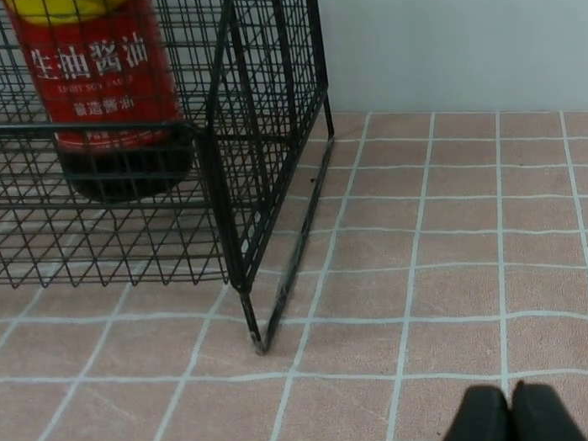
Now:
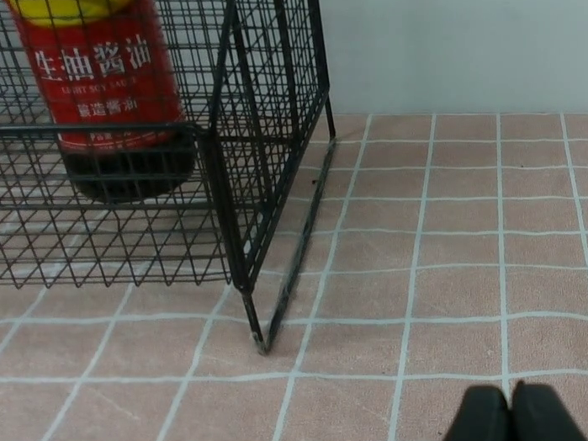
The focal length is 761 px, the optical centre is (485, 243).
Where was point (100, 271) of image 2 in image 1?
[97, 270]
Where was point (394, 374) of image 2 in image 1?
[393, 373]
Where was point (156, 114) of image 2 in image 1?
[153, 112]
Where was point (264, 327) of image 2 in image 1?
[262, 327]
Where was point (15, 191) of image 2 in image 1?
[12, 190]
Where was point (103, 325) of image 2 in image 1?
[101, 324]
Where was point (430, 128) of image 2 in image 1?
[429, 126]
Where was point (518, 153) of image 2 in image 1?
[518, 152]
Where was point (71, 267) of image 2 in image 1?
[67, 266]
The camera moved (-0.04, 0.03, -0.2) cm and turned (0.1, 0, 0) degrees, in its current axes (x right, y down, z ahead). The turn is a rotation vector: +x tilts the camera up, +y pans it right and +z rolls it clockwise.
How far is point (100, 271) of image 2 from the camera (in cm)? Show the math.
Match in image 1: (97, 270)
Lens distortion: small
Without the rotation = (97, 270) rotated by (-0.1, 0, 0) degrees = (97, 271)
Shift in x = 97 − 100 = -3 px, too small to triangulate
Depth by eye ≈ 44.2 cm
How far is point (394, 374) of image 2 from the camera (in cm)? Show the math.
Match in image 1: (393, 373)
Lens distortion: small
Without the rotation = (393, 373) rotated by (-0.1, 0, 0) degrees = (393, 374)
Shift in x = 393 − 394 = -1 px, too small to triangulate
Depth by eye ≈ 37.2 cm
